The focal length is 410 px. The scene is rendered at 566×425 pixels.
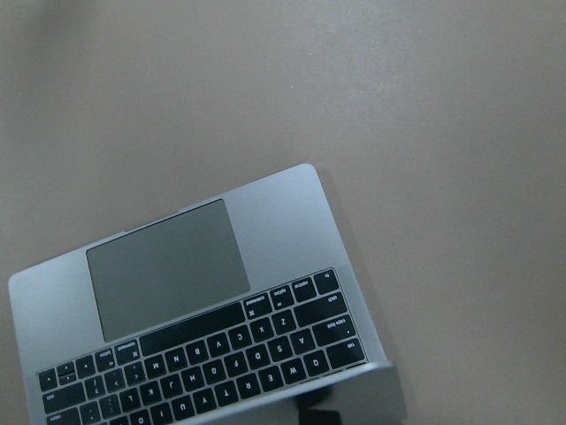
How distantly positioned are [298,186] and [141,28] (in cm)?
24.2

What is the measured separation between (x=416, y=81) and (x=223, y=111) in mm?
177

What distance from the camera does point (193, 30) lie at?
411 millimetres

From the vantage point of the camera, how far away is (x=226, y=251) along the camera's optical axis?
1.146 ft

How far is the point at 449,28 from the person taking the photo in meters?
0.365

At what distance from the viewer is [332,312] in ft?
1.065

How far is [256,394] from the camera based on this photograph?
0.322m

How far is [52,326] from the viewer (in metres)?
0.364

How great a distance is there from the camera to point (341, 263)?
33.1 cm

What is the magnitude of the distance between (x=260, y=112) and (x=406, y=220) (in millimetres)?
163

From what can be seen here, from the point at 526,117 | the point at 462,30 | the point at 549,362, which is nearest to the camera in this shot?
the point at 549,362

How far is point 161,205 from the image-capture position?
0.378 metres

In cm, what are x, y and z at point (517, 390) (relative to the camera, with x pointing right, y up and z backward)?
(17.2, -13.3, -30.0)

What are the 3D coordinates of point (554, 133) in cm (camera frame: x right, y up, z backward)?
(22.0, 6.3, -33.2)

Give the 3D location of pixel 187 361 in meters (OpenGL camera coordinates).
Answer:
(-0.080, -0.124, -0.336)

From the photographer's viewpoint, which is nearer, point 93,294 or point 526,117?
point 526,117

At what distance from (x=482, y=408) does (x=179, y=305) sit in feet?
0.815

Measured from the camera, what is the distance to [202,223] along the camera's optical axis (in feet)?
1.175

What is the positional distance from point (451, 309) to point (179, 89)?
1.033ft

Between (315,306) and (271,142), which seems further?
(271,142)

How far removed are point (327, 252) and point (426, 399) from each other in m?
0.133

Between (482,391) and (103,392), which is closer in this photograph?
(482,391)

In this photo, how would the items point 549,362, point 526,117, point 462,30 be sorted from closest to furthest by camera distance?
point 549,362
point 526,117
point 462,30
